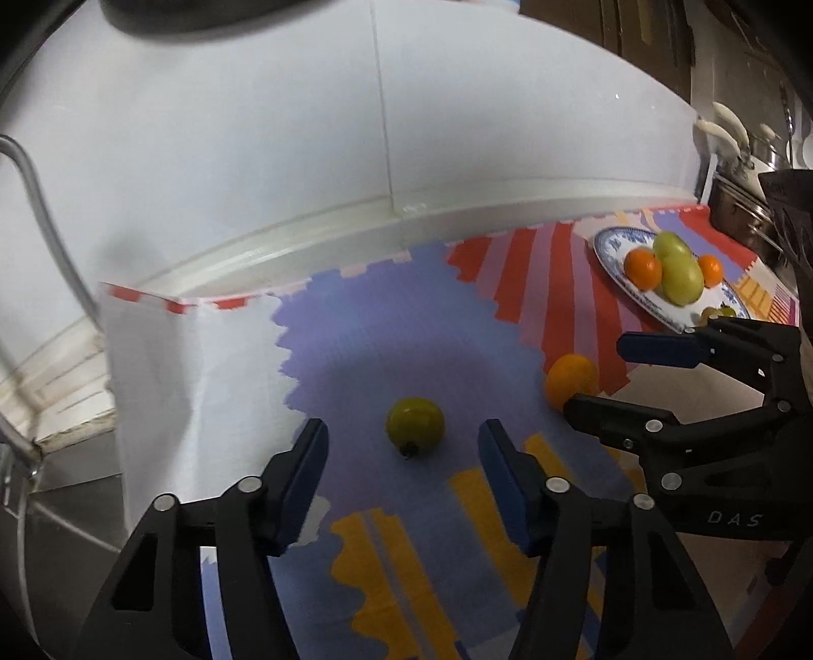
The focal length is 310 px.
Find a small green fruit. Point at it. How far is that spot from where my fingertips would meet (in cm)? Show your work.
Where the fingertips would meet: pixel (402, 426), depth ~ 13.1 cm
Small green fruit: pixel (415, 425), depth ~ 13.8 cm
Forward = object depth - fingertip depth = 13.8 - 13.1 = 0.7 cm
Right of the fingertips ~ 0.6 cm
Down from the fingertips ~ 0.1 cm
Straight-line distance = sqrt(forward**2 + right**2 + down**2) = sqrt(0.7**2 + 0.6**2 + 0.1**2) = 0.9 cm
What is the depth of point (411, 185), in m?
0.24
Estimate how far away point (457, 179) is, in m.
0.26
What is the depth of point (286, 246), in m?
0.23
